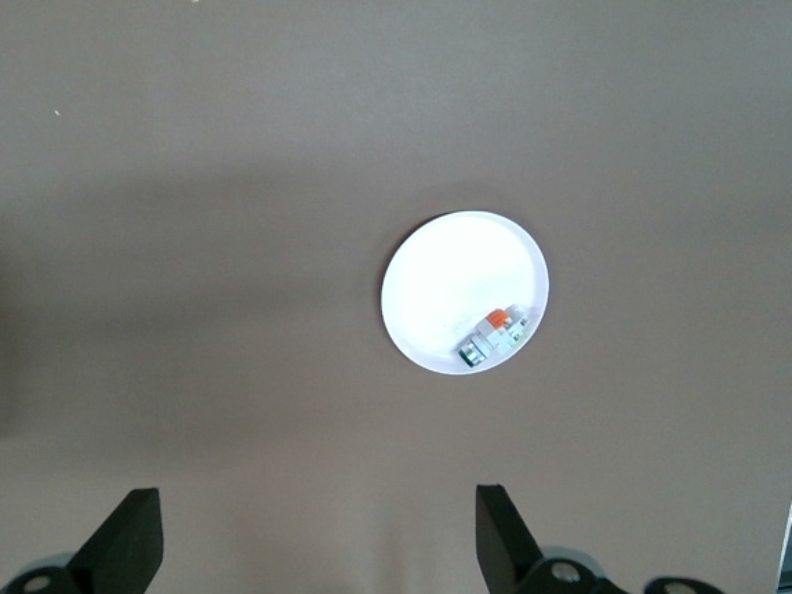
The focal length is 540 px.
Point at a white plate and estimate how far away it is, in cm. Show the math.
Pixel: (442, 293)
Opposite edges: (381, 293), (549, 293)
Span in the image = 549 - 381 = 168 px
Actual span ≈ 18.7 cm
Distance = focal length · actual span / span in the image = 540 · 18.7 / 168 = 60.1 cm
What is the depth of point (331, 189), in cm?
54.7
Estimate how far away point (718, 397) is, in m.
0.67
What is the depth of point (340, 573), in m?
0.70
